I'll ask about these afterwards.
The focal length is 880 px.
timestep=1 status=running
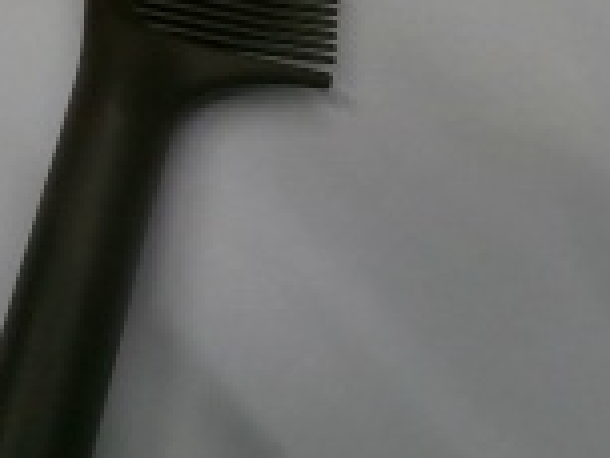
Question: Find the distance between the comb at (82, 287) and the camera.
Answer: 0.136 meters

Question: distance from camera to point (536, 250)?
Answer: 0.157 meters

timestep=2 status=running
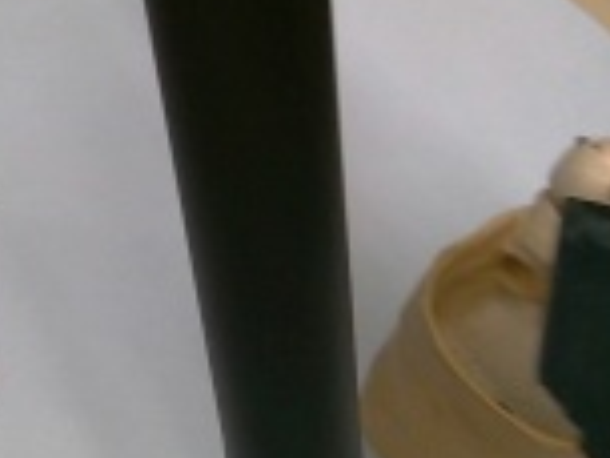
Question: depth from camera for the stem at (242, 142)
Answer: 0.108 meters

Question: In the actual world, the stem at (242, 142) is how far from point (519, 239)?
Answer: 0.155 meters

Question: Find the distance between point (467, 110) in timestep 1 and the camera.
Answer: 0.165 meters

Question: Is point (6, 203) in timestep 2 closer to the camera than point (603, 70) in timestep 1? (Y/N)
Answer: N

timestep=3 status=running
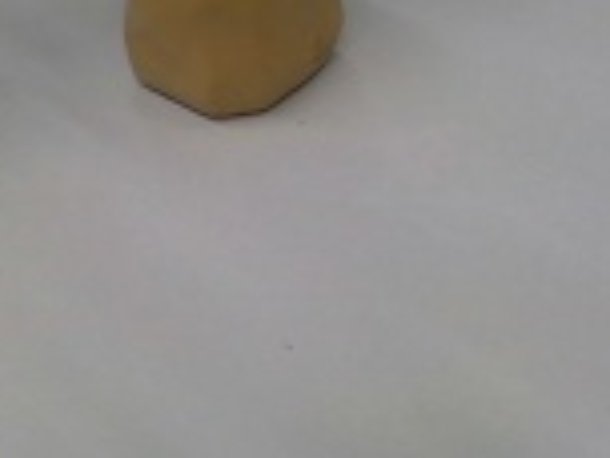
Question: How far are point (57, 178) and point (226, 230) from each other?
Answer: 0.067 meters

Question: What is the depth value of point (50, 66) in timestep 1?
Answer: 0.162 meters

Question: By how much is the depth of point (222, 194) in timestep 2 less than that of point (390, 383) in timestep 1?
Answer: 0.037 meters

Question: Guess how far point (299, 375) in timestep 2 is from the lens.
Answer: 0.127 meters

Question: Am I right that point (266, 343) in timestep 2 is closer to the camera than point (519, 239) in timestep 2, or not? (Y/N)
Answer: Y

